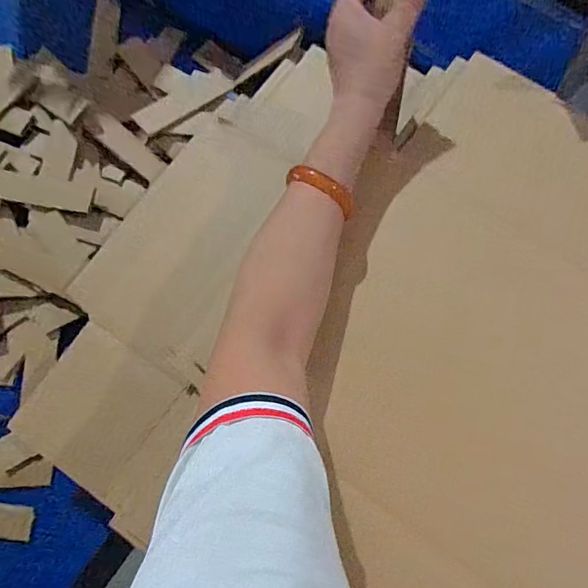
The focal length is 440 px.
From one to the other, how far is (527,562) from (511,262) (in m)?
0.263

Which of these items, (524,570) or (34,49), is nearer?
(524,570)

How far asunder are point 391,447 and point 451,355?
100 mm

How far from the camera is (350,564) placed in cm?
31.3

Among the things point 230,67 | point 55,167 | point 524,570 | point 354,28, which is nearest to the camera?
point 524,570

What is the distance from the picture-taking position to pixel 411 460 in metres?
0.349

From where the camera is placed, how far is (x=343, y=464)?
0.346 metres

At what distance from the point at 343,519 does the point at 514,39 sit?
498 mm

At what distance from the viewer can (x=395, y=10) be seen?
1.271 feet

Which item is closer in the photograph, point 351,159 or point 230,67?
point 351,159

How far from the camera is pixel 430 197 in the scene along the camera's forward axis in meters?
0.416

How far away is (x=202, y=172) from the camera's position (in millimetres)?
546

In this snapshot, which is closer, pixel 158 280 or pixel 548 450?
pixel 548 450

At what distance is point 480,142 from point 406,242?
0.120 m

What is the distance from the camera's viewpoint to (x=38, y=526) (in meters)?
0.536

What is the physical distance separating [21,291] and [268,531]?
0.537 m

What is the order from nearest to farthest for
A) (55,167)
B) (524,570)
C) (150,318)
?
(524,570) → (150,318) → (55,167)

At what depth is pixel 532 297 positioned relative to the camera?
1.257 ft

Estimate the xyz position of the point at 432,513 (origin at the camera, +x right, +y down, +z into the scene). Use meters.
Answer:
(0.118, 0.184, 0.328)

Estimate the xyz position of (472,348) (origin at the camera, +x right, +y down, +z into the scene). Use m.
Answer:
(0.166, 0.051, 0.379)

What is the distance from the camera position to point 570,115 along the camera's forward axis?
41.6cm

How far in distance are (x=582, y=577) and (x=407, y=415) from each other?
0.629ft

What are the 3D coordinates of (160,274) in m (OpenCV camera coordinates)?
(-0.139, -0.014, 0.519)
